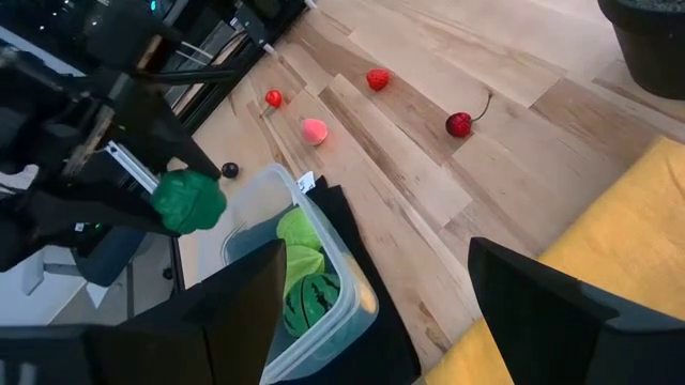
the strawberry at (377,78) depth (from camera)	0.405 metres
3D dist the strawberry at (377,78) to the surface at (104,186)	0.296 metres
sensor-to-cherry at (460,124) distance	0.317 metres
